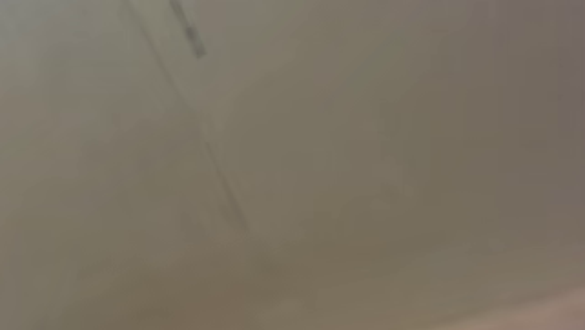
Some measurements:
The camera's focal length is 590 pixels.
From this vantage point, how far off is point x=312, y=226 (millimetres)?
843 mm
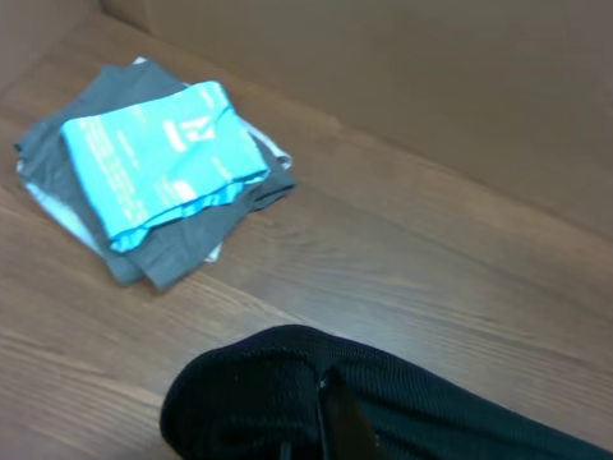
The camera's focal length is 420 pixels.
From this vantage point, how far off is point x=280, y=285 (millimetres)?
589 mm
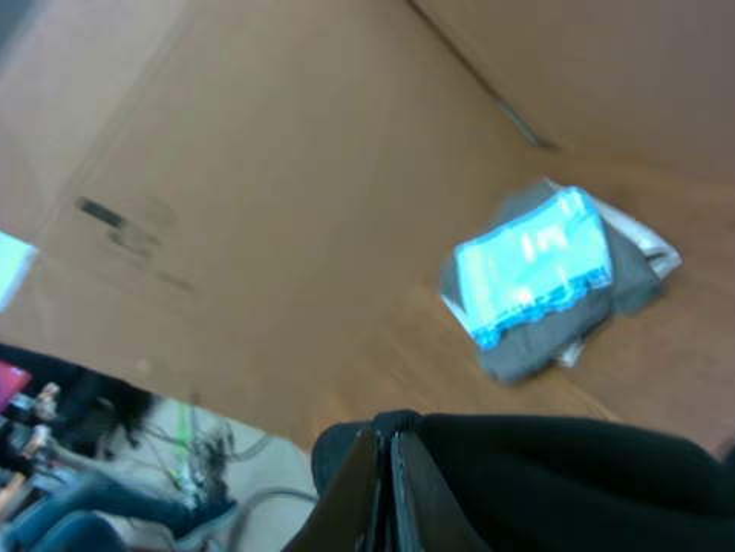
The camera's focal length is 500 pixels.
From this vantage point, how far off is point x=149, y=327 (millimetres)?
808 mm
